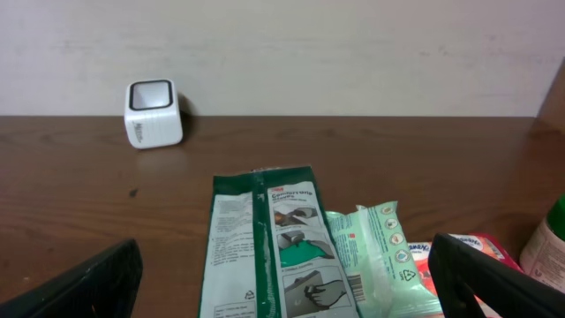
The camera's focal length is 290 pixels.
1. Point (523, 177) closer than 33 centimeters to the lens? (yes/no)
No.
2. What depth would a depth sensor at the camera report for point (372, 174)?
43.0 centimeters.
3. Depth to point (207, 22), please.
51.6 centimeters.
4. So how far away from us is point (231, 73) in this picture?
56.5 centimeters.
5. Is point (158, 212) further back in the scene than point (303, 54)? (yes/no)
No.
